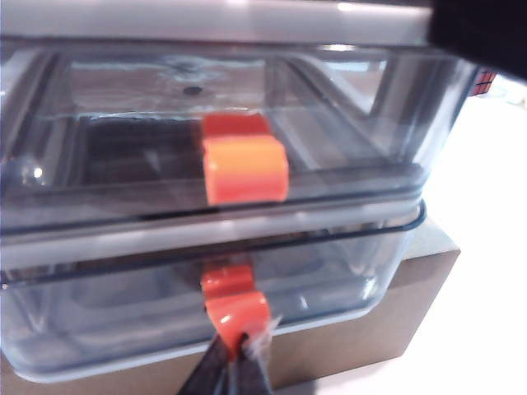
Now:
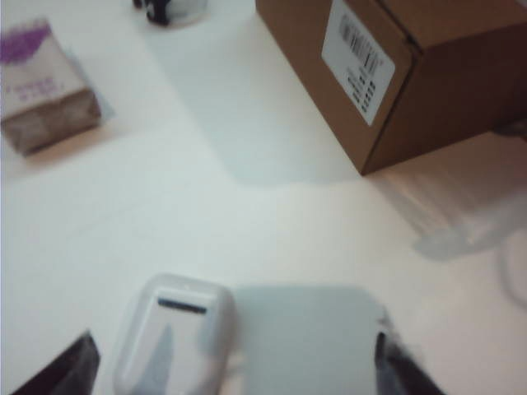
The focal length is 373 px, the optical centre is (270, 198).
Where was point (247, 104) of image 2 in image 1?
out of view
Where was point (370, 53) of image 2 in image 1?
out of view
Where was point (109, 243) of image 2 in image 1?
out of view
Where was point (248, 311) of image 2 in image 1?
out of view
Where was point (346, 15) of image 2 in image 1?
out of view
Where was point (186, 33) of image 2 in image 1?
out of view
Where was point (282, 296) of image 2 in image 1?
out of view
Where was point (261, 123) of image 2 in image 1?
out of view
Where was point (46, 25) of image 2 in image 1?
out of view
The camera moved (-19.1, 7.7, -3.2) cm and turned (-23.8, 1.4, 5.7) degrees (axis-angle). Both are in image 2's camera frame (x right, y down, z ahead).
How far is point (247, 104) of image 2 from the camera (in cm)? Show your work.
Match in image 1: out of view, so can't triangulate
Depth by eye ≈ 25.3 cm
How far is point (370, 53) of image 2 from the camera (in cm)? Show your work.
Match in image 1: out of view, so can't triangulate
Depth by eye ≈ 17.8 cm
